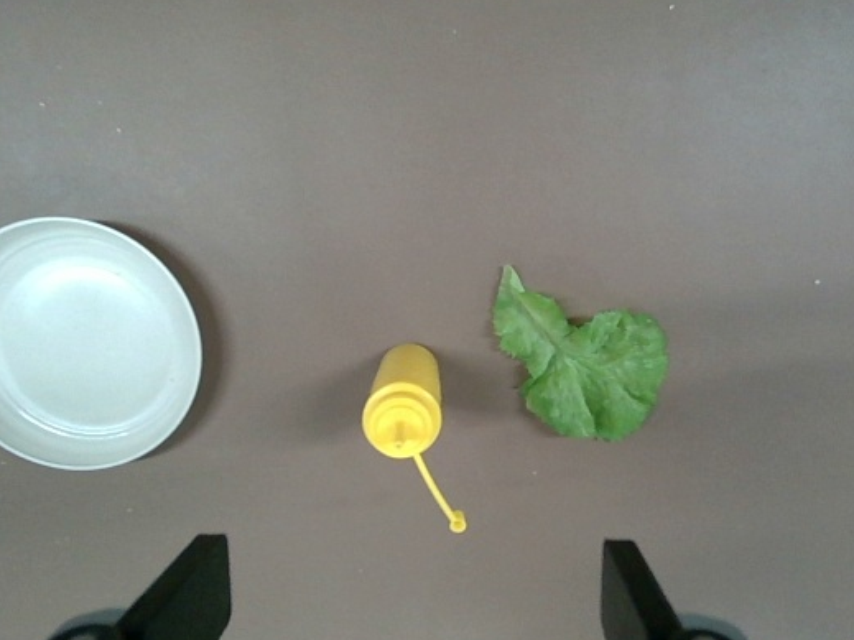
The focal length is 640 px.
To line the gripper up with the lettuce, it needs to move 116 mm to the right.
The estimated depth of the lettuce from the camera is 518 mm.
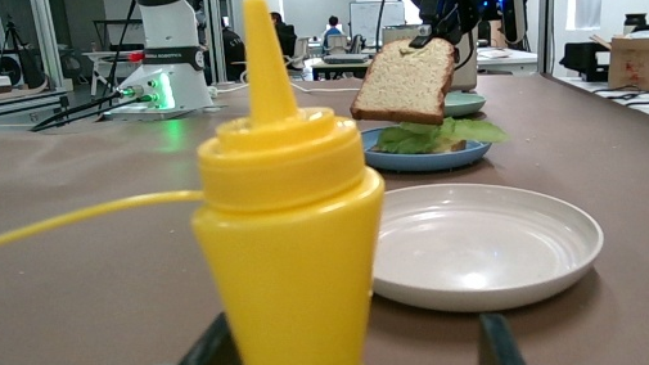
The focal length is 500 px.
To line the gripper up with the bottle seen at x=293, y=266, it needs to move 11 mm to the left.
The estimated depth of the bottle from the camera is 99 mm.
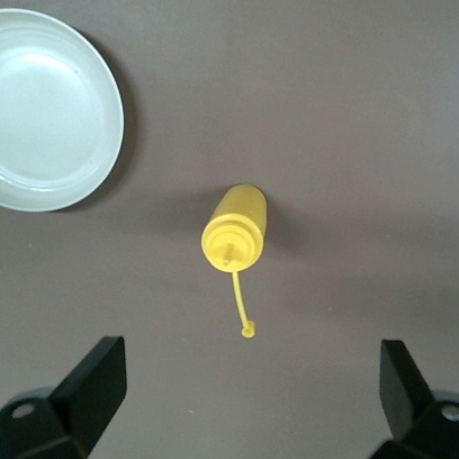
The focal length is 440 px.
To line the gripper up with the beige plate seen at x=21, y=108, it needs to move 259 mm to the left.
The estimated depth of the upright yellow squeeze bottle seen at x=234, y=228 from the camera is 337 mm.
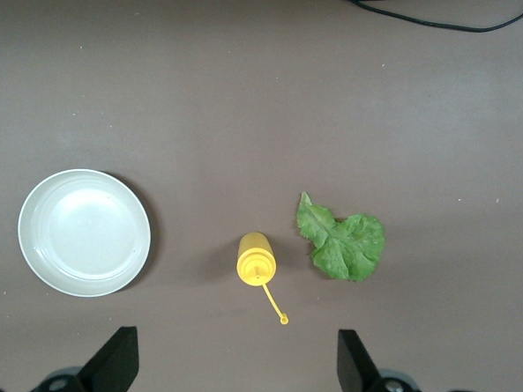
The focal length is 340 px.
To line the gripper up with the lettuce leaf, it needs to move 146 mm to the right.
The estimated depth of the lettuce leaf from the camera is 547 mm.
